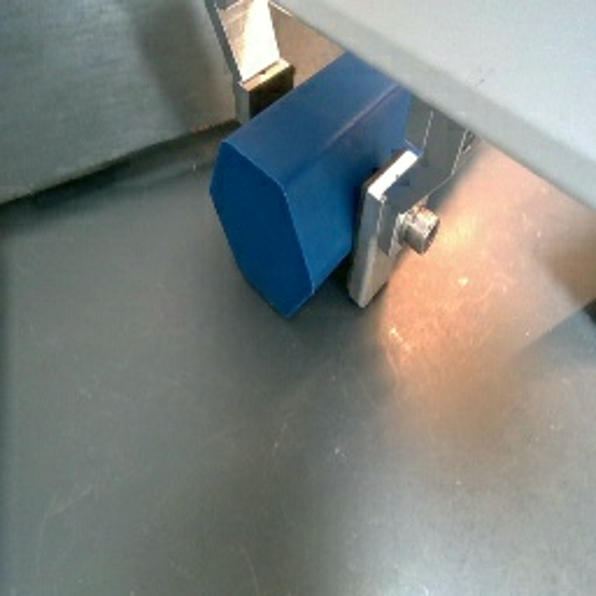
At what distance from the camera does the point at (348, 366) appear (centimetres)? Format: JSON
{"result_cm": 12.5}
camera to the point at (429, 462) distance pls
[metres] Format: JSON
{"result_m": 0.109}
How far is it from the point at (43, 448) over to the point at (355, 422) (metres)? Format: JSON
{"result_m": 0.097}
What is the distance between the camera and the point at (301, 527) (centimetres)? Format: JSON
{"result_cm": 10.0}
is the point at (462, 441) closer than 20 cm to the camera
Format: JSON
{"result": true}
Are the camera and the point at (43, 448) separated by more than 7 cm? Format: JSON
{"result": true}
